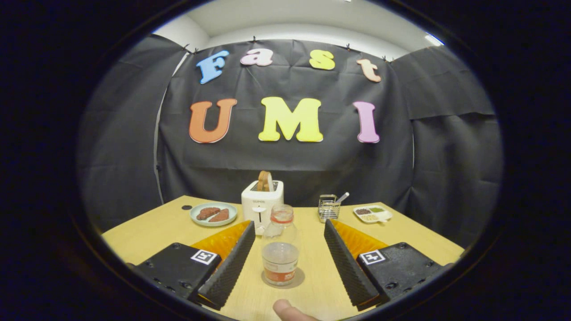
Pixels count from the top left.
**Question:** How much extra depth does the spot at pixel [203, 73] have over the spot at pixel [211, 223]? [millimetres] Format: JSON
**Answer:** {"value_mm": 316}

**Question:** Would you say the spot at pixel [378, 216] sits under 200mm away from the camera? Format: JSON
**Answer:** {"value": false}

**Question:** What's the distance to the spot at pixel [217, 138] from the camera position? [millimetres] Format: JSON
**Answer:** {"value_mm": 724}

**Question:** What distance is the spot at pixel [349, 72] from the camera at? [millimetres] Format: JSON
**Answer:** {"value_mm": 751}

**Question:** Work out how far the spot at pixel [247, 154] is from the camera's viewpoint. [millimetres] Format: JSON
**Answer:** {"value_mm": 730}

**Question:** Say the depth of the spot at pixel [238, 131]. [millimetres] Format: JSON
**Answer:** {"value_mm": 730}

